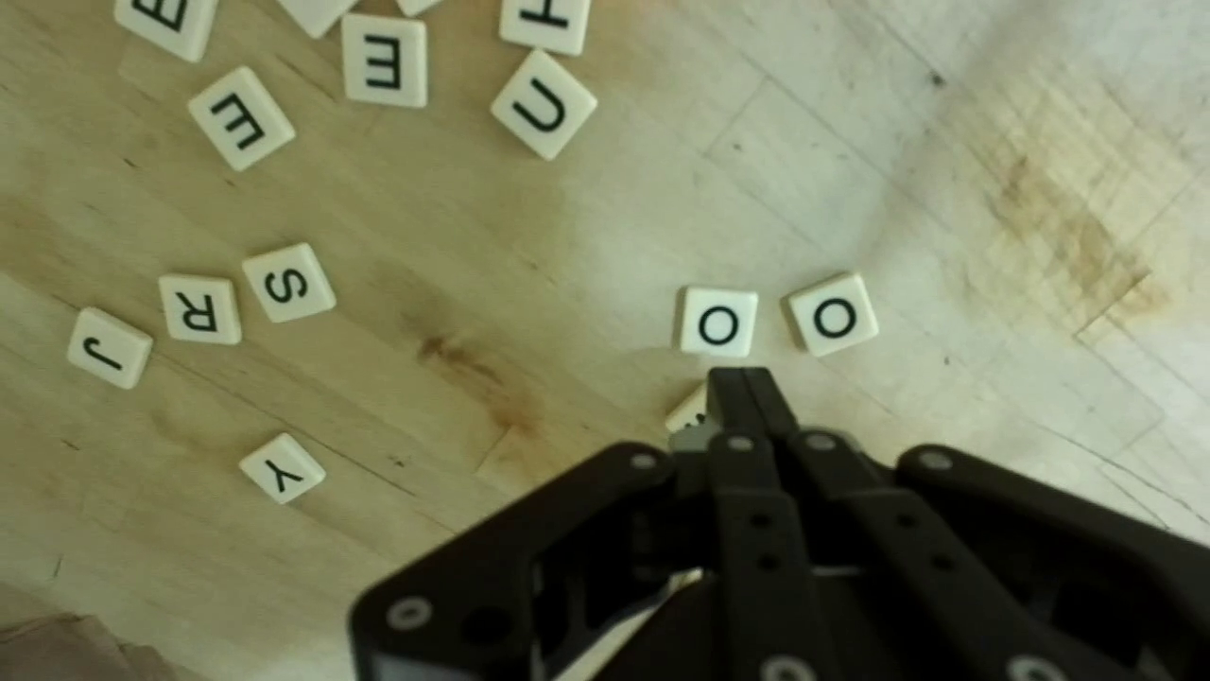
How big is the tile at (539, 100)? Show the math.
Actual span: about 1.9 cm
Endpoints: (511, 77), (576, 131)
Span in the image = sqrt((576 - 511)^2 + (131 - 77)^2) = 85 px
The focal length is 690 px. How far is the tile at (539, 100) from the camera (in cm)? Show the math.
Distance = focal length * actual span / span in the image = 690 * 1.9 / 85 = 15.4 cm
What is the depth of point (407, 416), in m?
0.21
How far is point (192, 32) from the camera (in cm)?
15.8
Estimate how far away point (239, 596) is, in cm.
24.0
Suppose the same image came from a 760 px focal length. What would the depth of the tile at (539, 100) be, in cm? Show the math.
Distance = focal length * actual span / span in the image = 760 * 1.9 / 85 = 17.0 cm
